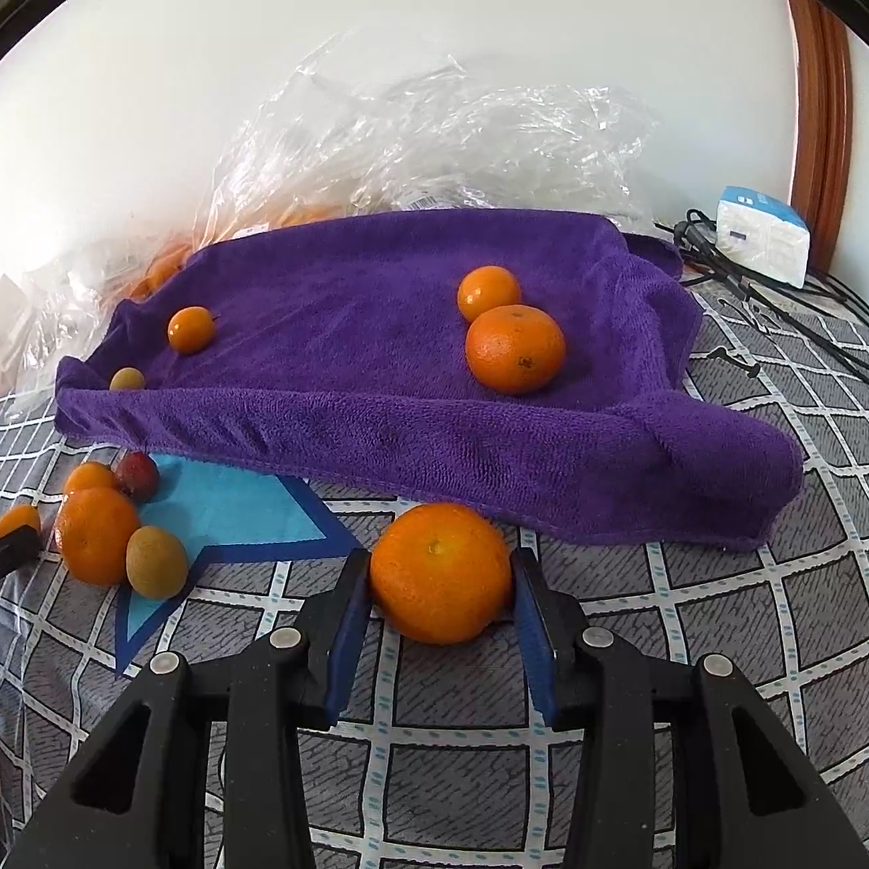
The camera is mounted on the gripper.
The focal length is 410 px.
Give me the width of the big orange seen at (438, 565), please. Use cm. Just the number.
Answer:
3.7
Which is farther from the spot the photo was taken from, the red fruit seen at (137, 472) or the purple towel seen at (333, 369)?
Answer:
purple towel
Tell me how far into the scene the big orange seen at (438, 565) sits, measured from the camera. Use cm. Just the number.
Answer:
10.0
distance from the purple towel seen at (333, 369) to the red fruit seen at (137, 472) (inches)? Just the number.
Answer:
4.3
